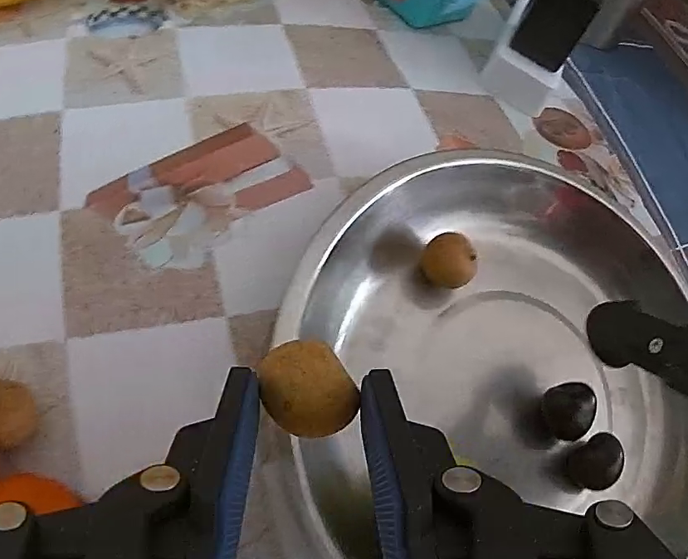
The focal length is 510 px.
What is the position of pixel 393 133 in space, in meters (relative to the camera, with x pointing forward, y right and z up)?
(0.270, 0.028, 0.079)

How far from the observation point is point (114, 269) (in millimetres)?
198

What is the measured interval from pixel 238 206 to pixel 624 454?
21.3cm

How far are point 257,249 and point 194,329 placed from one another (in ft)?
0.151

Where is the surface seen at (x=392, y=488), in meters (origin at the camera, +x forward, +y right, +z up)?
(0.083, 0.009, -0.036)

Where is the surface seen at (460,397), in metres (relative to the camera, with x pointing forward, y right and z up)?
(0.214, 0.051, -0.052)

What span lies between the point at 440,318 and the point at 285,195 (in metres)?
0.091

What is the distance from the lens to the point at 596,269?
10.17 inches

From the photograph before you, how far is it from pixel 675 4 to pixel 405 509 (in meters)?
0.686

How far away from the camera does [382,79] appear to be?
0.290 meters

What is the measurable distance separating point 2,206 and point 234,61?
0.491 feet

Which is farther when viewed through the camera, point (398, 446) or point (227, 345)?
point (227, 345)

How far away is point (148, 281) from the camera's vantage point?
0.199 meters

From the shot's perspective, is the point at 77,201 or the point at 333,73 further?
the point at 333,73

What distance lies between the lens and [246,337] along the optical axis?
0.659 ft

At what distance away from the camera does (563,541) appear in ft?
0.223

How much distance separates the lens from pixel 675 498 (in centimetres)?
20.1

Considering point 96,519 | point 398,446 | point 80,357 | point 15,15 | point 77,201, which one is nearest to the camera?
point 96,519

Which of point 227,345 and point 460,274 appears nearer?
point 227,345

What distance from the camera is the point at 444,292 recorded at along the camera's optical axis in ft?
0.768

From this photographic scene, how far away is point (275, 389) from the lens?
0.121 m

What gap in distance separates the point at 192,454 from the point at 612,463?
0.190m

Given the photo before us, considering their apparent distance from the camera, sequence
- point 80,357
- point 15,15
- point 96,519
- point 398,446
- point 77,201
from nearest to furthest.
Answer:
point 96,519 → point 398,446 → point 80,357 → point 77,201 → point 15,15
